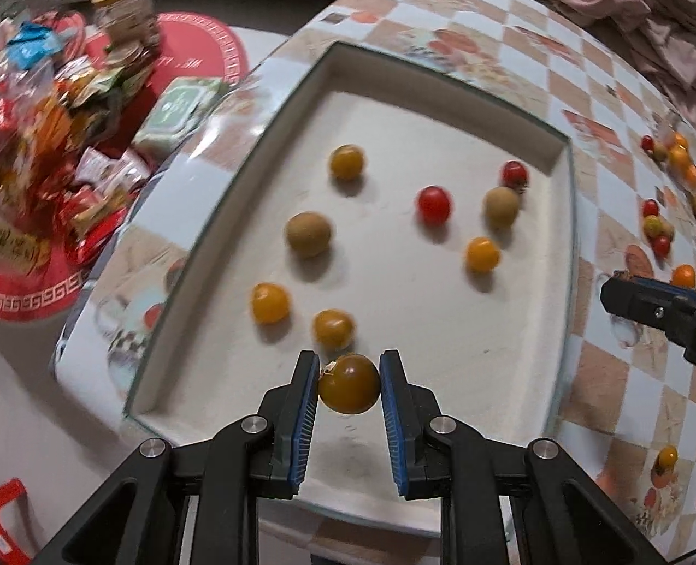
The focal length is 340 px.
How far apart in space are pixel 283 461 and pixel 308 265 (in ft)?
0.451

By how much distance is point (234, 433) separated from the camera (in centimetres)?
7.0

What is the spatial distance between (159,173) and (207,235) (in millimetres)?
101

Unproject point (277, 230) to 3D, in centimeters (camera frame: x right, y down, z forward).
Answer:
(-4.2, -3.2, 19.9)

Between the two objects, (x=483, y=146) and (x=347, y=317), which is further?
(x=483, y=146)

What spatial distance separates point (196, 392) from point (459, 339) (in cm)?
15.4

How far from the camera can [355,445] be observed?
0.167 meters

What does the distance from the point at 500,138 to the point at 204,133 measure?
0.239 m

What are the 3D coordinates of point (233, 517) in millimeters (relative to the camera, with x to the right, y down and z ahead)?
(-20, 41, 46)

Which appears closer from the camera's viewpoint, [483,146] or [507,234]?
[507,234]

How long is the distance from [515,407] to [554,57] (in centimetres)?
43.5

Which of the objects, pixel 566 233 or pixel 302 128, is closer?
pixel 566 233

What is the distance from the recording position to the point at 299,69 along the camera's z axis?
9.82 inches

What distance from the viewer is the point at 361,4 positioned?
294mm

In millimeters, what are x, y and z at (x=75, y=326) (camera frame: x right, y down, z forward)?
(-185, 32, 172)

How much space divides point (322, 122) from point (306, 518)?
26.3cm

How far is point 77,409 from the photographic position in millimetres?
160

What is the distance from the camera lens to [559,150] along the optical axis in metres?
0.228

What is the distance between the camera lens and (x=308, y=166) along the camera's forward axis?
0.707ft

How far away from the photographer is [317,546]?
15.2 cm

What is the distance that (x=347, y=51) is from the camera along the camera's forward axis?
22.2 centimetres

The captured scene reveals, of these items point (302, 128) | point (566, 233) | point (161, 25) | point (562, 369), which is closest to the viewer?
point (562, 369)

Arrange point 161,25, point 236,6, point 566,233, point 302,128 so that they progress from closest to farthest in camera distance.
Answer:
point 566,233
point 302,128
point 161,25
point 236,6
